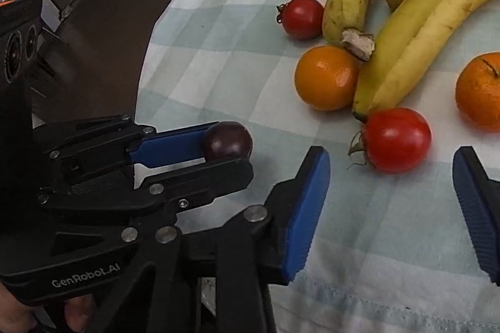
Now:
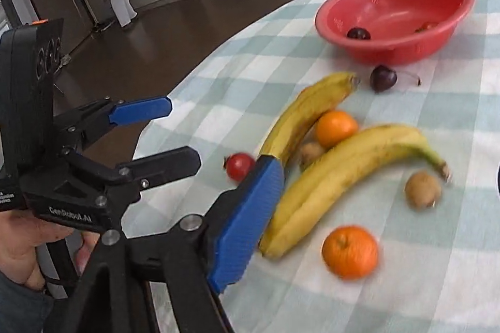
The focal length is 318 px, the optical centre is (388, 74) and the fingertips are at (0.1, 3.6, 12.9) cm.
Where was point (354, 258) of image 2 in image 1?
out of view
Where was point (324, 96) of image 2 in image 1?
out of view
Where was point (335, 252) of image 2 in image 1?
[485, 86]
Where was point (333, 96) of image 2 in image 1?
out of view
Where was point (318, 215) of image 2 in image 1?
[434, 50]
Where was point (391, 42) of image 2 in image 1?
out of view
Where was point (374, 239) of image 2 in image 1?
out of view
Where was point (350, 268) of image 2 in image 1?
out of view
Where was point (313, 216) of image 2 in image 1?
[430, 51]
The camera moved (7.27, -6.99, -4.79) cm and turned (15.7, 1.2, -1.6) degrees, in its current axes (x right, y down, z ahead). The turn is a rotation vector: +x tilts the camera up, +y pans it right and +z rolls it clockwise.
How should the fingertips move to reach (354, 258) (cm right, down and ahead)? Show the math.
Match in image 1: out of view, so can't triangulate
Depth ≈ 17.3 cm
Right of the camera ≈ -2.2 cm
Down from the camera ≈ 11.5 cm
Offset = (right, down, depth) − fingertips = (-2.2, 11.5, 17.3) − (0.1, 3.6, 12.9) = (-2.3, 7.9, 4.4) cm
Between the fingers? no
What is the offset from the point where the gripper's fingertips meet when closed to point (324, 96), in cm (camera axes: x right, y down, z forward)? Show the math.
Match in image 1: out of view, so can't triangulate
Depth ≈ 26.9 cm
Right of the camera ≈ -5.5 cm
Down from the camera ≈ 2.0 cm
Offset = (right, down, depth) − fingertips = (-5.5, 2.0, 26.9) − (0.1, 3.6, 12.9) = (-5.6, -1.6, 14.0) cm
Between the fingers? no
